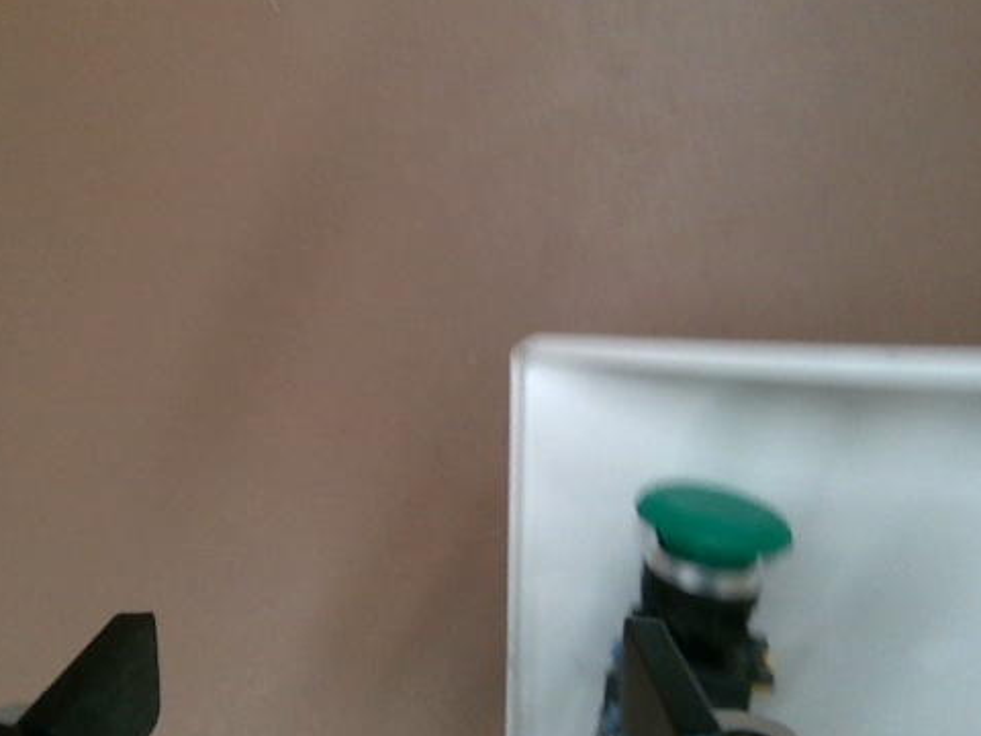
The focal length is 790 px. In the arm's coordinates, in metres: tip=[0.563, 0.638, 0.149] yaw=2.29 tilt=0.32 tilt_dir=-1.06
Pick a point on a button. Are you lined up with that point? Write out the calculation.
Button: pixel (708, 563)
Spot straight below the gripper: (536, 482)
Offset right in the picture ≈ 0.063 m
Offset up in the picture ≈ 0.001 m
Picture right, in the arm's axes = (cos(yaw), sin(yaw)) = (cos(2.29), sin(2.29)) = (-0.659, 0.752)
Picture up, in the arm's axes = (-sin(yaw), cos(yaw)) = (-0.752, -0.659)
Move = offset right · picture right + offset up · picture up = 0.063 · (-0.659, 0.752) + 0.001 · (-0.752, -0.659) = (-0.042, 0.047) m
New position = tip + move = (0.563, 0.638) + (-0.042, 0.047) = (0.521, 0.685) m
Distance to move = √((-0.042)² + 0.047²) = 0.063 m
Lined up (within 0.02 m)? 0.063 ≥ 0.02, so no
